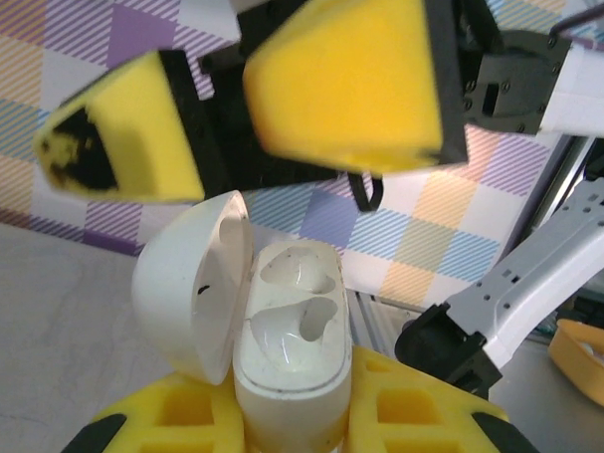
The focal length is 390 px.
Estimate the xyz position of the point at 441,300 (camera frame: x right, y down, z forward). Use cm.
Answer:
(26.0, 13.8, 73.4)

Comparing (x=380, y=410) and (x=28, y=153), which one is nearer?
(x=380, y=410)

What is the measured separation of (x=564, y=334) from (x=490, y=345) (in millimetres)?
430

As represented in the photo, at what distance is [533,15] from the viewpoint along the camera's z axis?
22.20 inches

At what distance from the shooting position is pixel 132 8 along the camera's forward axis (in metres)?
0.54

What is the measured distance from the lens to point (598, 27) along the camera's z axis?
577 mm

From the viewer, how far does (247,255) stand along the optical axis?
0.293 ft

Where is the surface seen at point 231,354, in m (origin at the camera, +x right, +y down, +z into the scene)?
(-0.013, 0.024, 0.071)

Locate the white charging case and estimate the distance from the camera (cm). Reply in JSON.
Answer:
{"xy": [288, 369], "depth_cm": 6.1}

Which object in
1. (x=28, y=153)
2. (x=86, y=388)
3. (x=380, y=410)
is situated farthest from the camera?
(x=28, y=153)

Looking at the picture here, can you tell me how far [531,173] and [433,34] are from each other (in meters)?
0.68

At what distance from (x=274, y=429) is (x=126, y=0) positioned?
24.92 inches

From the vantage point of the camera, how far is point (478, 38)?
0.21 m

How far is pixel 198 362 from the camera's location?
0.06 metres

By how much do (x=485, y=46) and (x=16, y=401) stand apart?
17.12 inches

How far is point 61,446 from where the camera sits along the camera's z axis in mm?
303

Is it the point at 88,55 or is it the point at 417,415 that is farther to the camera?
the point at 88,55

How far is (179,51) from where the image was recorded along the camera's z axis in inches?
5.82
